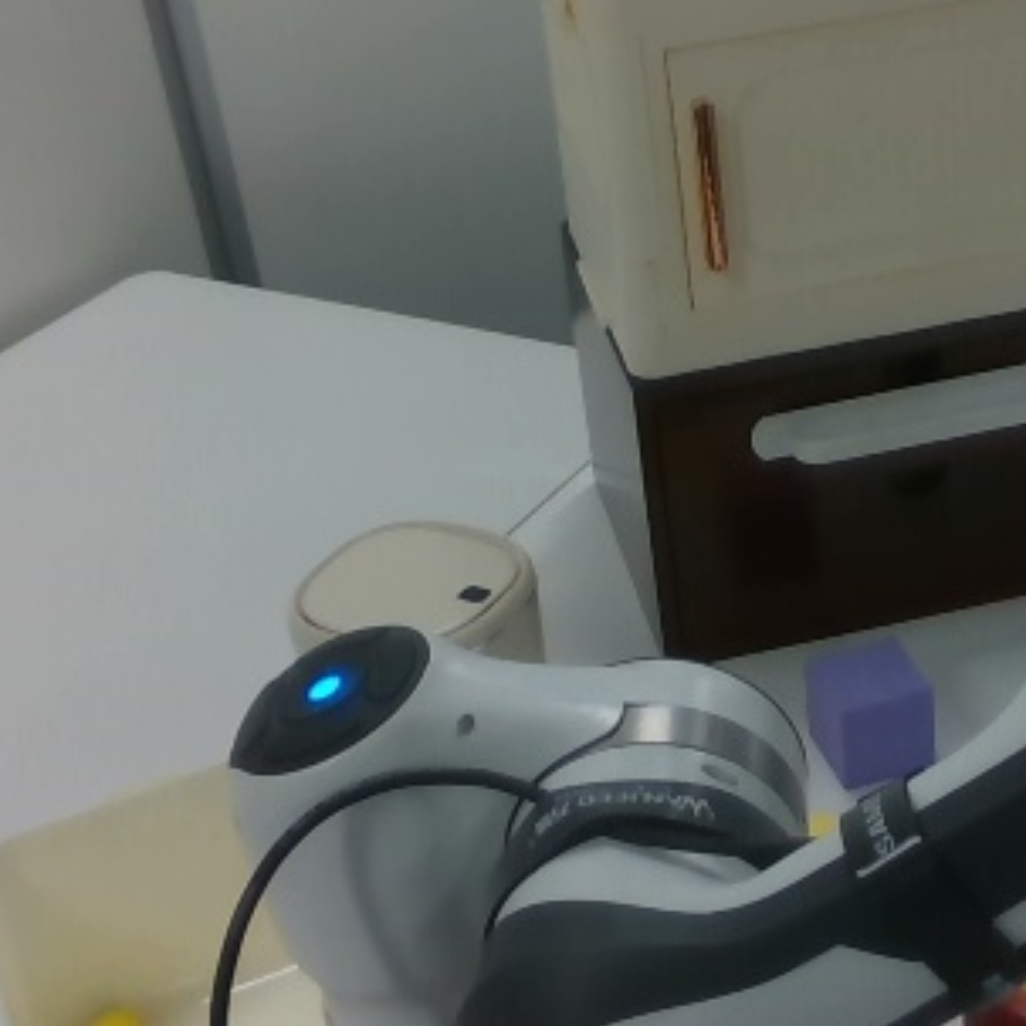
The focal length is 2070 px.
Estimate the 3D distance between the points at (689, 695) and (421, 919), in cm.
10.7
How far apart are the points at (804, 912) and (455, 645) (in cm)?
16.3
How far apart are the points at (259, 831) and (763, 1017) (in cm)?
17.6
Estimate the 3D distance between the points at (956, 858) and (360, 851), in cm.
19.0
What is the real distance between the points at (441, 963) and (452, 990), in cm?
1.5
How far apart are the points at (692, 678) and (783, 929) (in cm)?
12.9
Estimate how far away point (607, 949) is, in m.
0.55
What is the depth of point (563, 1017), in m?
0.55
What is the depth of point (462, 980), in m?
0.65
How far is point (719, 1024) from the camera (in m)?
0.55
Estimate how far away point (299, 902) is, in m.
0.63
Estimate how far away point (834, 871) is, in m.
0.54
